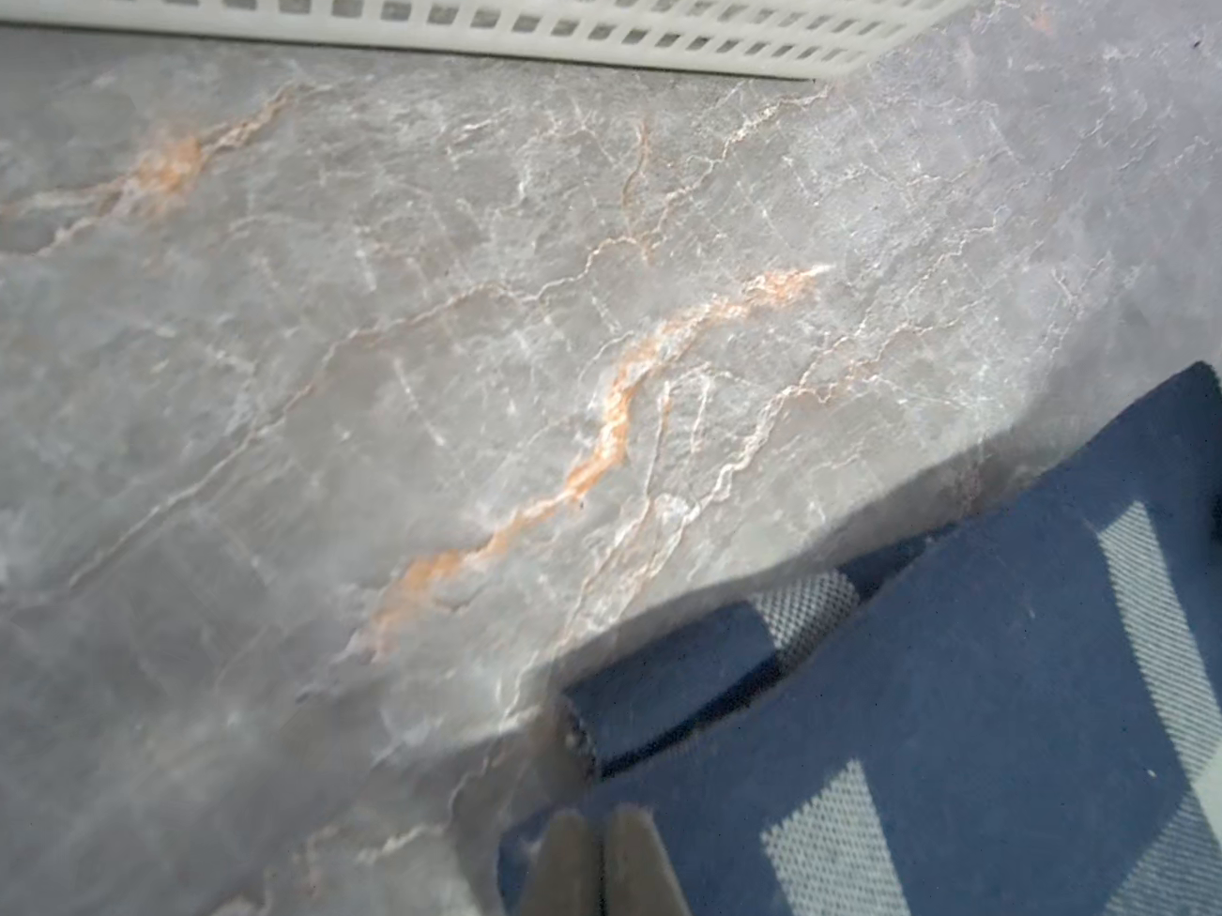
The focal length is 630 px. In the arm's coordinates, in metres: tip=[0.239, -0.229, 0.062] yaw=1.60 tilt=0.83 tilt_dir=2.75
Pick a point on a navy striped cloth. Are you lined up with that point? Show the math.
Navy striped cloth: pixel (1015, 834)
Where the gripper would land if lowered vertically: (497, 790)
Error right in the picture ≈ 0.132 m
Error up in the picture ≈ -0.015 m
Picture right, in the arm's axes = (cos(yaw), sin(yaw)) = (cos(1.60), sin(1.60)) = (-0.029, 1.000)
Picture up, in the arm's axes = (-sin(yaw), cos(yaw)) = (-1.000, -0.029)
Move = error right × picture right + error up × picture up = 0.132 × (-0.029, 1.000) + (-0.015) × (-1.000, -0.029) = (0.011, 0.132) m
New position = tip + move = (0.239, -0.229) + (0.011, 0.132) = (0.250, -0.097) m
Distance to move = √(0.011² + 0.132²) = 0.132 m
Lined up (within 0.02 m)? 0.132 ≥ 0.02, so no
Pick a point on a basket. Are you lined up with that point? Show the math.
Basket: pixel (745, 2)
Where the gripper would land if lowered vertically: (497, 790)
Error right in the picture ≈ 0.047 m
Error up in the picture ≈ 0.180 m
Picture right, in the arm's axes = (cos(yaw), sin(yaw)) = (cos(1.60), sin(1.60)) = (-0.029, 1.000)
Picture up, in the arm's axes = (-sin(yaw), cos(yaw)) = (-1.000, -0.029)
Move = error right × picture right + error up × picture up = 0.047 × (-0.029, 1.000) + 0.180 × (-1.000, -0.029) = (-0.181, 0.042) m
New position = tip + move = (0.239, -0.229) + (-0.181, 0.042) = (0.058, -0.187) m
Distance to move = √((-0.181)² + 0.042²) = 0.186 m
Lined up (within 0.02 m)? 0.186 ≥ 0.02, so no
